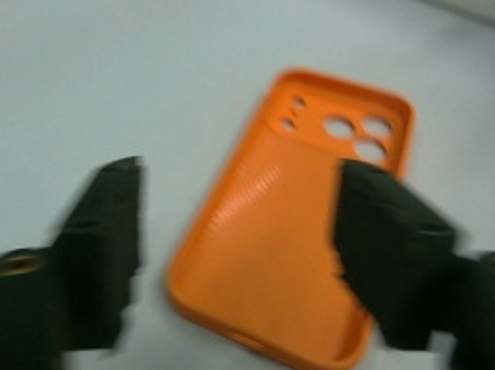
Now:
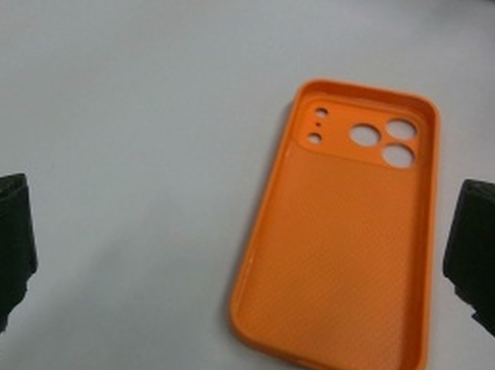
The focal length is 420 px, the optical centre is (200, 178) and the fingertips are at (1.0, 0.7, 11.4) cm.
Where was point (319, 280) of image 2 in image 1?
[268, 257]
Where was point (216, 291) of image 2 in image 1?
[160, 259]
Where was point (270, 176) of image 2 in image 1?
[233, 151]
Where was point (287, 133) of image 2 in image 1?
[260, 117]
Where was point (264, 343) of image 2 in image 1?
[200, 312]
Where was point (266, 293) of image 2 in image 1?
[211, 265]
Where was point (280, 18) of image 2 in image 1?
[272, 14]
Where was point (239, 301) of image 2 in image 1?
[180, 269]
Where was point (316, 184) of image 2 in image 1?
[281, 167]
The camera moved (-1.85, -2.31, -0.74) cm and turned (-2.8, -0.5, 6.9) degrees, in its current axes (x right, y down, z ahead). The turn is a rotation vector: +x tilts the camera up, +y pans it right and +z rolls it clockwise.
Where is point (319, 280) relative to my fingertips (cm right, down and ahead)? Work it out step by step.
In image 1: (268, 257)
Lens distortion: small
Corrected for the turn = (268, 257) rotated by (2.8, 0.5, -6.9) degrees = (279, 227)
Shift in y = 227 − 280 = -53 px
Pixels from centre = 227 − 178 = 49 px
Depth = (focal length × move down − pixels from centre × move ahead) / shift = (420 × (-2.31) − 49 × (-0.74)) / (-53) = (-970.2 − (-36.26)) / (-53) = -933.94 / (-53) = 17.6 cm
Right of the camera = (x − centre x) × depth / focal length = (319 − 200) × 17.6 / 420 = 5.0 cm
Down from the camera = (y − centre y) × depth / focal length = (280 − 178) × 17.6 / 420 = 4.3 cm
Offset = (right, down, depth) − fingertips = (5.0, 4.3, 17.6) − (1.0, 0.7, 11.4) = (4.0, 3.6, 6.2) cm
Between the fingers? no
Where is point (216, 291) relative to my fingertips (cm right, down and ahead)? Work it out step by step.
In image 1: (160, 259)
Lens distortion: small
Corrected for the turn = (160, 259) rotated by (2.8, 0.5, -6.9) degrees = (173, 242)
Shift in y = 242 − 291 = -49 px
Pixels from centre = 242 − 178 = 64 px
Depth = (focal length × move down − pixels from centre × move ahead) / shift = (420 × (-2.31) − 64 × (-0.74)) / (-49) = (-970.2 − (-47.36)) / (-49) = -922.84 / (-49) = 18.8 cm
Right of the camera = (x − centre x) × depth / focal length = (216 − 200) × 18.8 / 420 = 0.7 cm
Down from the camera = (y − centre y) × depth / focal length = (291 − 178) × 18.8 / 420 = 5.1 cm
Offset = (right, down, depth) − fingertips = (0.7, 5.1, 18.8) − (1.0, 0.7, 11.4) = (-0.3, 4.4, 7.4) cm
Between the fingers? no
